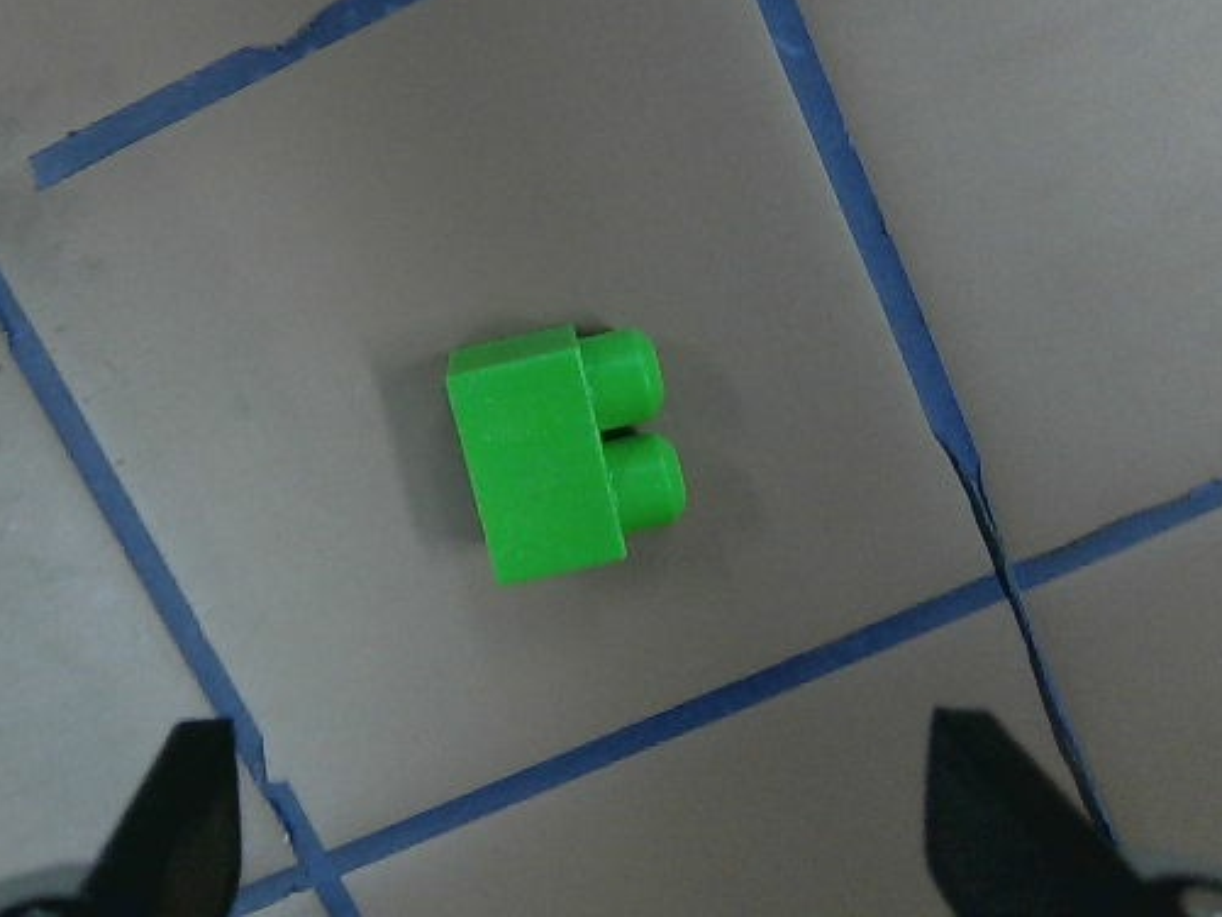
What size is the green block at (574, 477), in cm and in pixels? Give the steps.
True size ≈ 6.7 cm
Edge pixels: (543, 331), (594, 567)
Size in the image = √((594 - 543)² + (567 - 331)²) = 241 px
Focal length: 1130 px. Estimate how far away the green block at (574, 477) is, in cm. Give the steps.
Distance = focal length · true size / size in the image = 1130 · 6.7 / 241 = 31.4 cm
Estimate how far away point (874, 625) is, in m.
0.352
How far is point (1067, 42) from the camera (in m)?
0.314
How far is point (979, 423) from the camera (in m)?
0.338
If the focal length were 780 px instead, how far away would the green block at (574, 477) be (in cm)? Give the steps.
Distance = focal length · true size / size in the image = 780 · 6.7 / 241 = 21.7 cm
